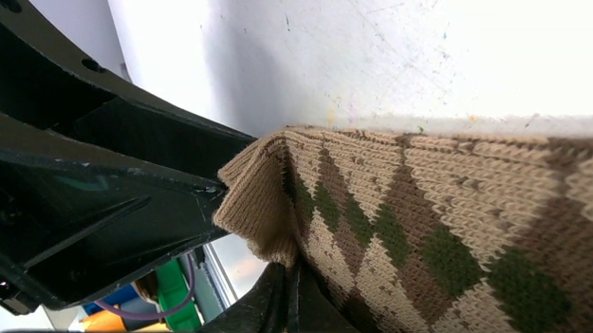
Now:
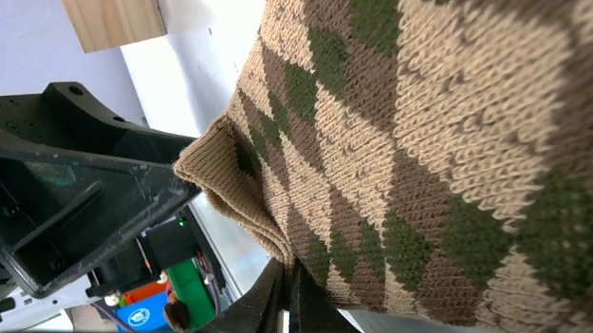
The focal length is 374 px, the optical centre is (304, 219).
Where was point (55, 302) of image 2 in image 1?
hidden
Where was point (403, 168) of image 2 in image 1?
moved
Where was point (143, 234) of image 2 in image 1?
hidden
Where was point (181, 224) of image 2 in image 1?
hidden
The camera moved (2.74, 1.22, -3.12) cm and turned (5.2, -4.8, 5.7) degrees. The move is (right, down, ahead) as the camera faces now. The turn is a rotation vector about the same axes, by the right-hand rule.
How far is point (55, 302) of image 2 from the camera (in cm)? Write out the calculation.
Same point in image 1: hidden, so can't triangulate
Depth by eye ≈ 45.4 cm
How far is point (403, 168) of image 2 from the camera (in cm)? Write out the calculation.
Same point in image 1: it moved, so can't triangulate
Depth by eye ≈ 6.2 cm
